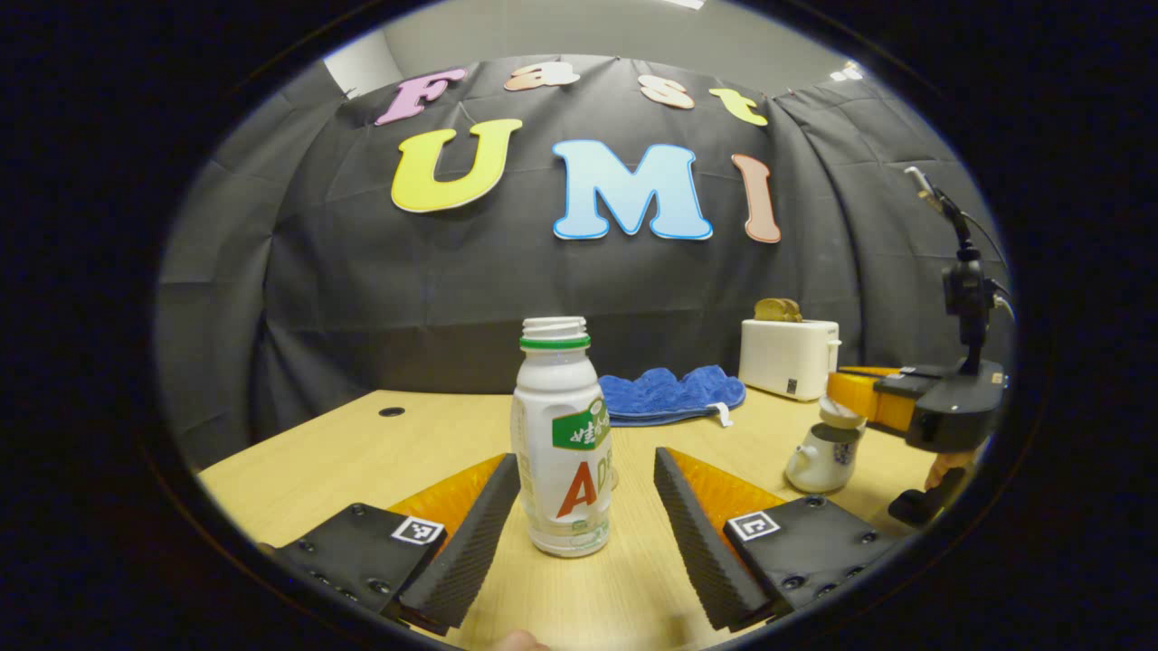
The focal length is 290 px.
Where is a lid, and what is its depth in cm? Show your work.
Pixel: (553, 333)
Edge pixels: (523, 333), (585, 333)
Span in the image = 585 - 523 = 62 px
Physical span ~ 3.5 cm
Distance = focal length * physical span / span in the image = 290 * 3.5 / 62 = 16.4 cm
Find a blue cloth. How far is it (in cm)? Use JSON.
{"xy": [653, 400], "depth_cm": 45.7}
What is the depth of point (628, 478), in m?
0.292
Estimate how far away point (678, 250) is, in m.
0.590
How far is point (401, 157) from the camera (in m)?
0.546
